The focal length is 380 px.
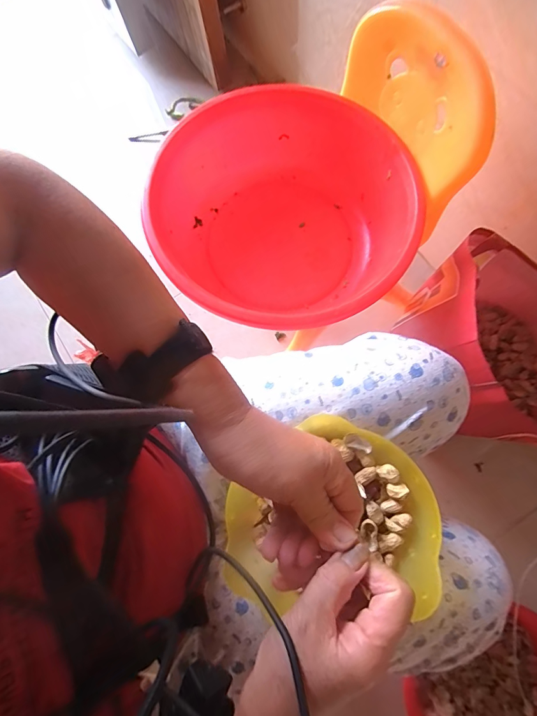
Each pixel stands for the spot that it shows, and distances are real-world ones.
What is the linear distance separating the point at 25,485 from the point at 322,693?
0.687 feet

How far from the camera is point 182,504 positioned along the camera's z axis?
0.351 meters

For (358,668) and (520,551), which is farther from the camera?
(520,551)

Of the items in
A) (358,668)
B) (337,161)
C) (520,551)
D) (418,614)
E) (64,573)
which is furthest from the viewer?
(520,551)

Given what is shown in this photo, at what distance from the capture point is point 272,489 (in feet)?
0.801

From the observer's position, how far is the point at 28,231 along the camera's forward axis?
23.0cm

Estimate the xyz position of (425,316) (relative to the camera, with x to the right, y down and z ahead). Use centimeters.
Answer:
(24.3, -6.4, 58.2)

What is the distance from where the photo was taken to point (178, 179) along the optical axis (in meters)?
0.548

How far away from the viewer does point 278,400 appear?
373mm

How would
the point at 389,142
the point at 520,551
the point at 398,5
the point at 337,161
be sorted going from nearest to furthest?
the point at 398,5, the point at 389,142, the point at 337,161, the point at 520,551

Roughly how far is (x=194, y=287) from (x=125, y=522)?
0.263 meters

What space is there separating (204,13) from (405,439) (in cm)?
98.5

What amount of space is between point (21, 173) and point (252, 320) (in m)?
0.262

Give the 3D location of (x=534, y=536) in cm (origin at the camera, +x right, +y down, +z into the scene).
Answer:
(50.6, 33.9, 71.5)

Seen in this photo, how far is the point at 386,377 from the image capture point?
349 millimetres

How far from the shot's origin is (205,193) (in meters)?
0.593

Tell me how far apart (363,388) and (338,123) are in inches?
16.75

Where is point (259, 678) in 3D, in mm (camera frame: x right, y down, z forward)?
(-5, 197, 231)

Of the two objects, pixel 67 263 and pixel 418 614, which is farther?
pixel 418 614

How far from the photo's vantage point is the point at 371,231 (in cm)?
59.9

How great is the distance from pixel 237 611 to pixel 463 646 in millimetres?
203

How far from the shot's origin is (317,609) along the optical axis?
229 millimetres

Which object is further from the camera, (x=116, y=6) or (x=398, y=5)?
(x=116, y=6)
